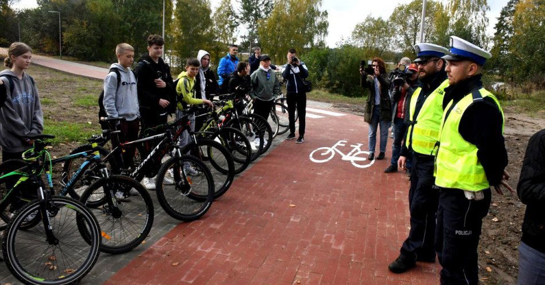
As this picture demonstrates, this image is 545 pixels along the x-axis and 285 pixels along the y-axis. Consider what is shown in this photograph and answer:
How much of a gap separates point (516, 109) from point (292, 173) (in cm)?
1530

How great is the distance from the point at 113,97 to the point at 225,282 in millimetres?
2884

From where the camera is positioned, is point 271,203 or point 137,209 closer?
point 137,209

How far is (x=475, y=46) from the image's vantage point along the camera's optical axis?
2982mm

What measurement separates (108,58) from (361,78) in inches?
1576

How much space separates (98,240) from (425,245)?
3249 millimetres

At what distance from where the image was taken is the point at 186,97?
6.34 m

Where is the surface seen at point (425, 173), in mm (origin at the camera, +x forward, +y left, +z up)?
(3789, -1450, -297)

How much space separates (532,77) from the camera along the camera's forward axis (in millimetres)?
24062

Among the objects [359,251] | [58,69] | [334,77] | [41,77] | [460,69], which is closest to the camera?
[460,69]

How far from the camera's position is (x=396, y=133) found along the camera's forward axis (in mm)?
7395

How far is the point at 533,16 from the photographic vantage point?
30.1 metres

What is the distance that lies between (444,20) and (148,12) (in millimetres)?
33077

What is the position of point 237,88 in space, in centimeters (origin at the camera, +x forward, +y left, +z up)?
(795, 69, 108)

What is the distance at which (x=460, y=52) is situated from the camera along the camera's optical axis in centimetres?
303

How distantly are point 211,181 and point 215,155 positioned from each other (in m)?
0.93

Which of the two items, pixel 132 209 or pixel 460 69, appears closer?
pixel 460 69

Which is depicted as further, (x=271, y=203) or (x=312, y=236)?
(x=271, y=203)

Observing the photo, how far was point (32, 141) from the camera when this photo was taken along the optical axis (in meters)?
4.22

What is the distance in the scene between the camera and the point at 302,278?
12.6 feet

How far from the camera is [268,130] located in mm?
7879

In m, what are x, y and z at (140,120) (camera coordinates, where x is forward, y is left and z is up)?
(6.00, 1.99, 0.32)

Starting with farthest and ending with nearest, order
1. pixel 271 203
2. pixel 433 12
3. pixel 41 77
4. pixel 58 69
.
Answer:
1. pixel 433 12
2. pixel 58 69
3. pixel 41 77
4. pixel 271 203
